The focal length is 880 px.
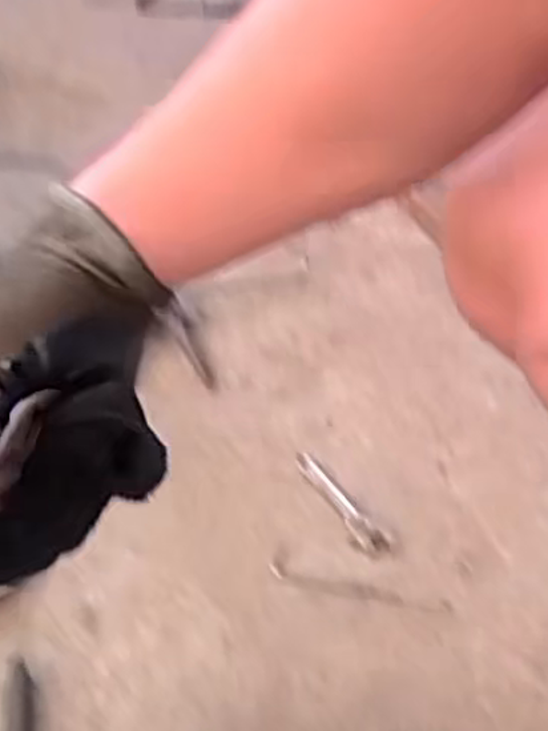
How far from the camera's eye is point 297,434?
0.92 m

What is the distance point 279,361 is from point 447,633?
0.39m

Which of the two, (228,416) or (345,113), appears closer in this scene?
(345,113)

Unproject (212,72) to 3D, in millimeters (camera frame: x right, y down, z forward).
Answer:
(-24, -118, 391)

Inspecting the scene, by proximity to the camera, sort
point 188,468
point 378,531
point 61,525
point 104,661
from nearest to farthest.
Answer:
point 61,525, point 104,661, point 378,531, point 188,468

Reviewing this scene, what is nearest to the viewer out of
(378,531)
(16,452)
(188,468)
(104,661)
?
(16,452)

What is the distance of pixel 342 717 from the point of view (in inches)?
25.75

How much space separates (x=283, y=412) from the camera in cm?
94.9

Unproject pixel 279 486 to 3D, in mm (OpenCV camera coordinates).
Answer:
(6, 119, 854)

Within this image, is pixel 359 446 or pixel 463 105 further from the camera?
pixel 359 446

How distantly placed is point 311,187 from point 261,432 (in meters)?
0.54

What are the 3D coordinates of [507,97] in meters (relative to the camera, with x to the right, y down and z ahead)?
(0.099, -0.110, 0.387)

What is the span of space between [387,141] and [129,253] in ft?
0.42

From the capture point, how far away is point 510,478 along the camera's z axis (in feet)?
2.78

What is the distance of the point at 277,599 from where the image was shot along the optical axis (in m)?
0.74

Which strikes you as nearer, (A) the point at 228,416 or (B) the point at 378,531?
(B) the point at 378,531

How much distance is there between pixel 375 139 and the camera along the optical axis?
15.62 inches

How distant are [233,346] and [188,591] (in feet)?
1.11

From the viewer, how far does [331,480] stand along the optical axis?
0.86 m

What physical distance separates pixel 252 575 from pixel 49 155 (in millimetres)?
839

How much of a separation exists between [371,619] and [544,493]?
0.755 ft

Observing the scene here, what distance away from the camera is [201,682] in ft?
2.26

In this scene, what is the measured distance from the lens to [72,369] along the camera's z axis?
43.5cm
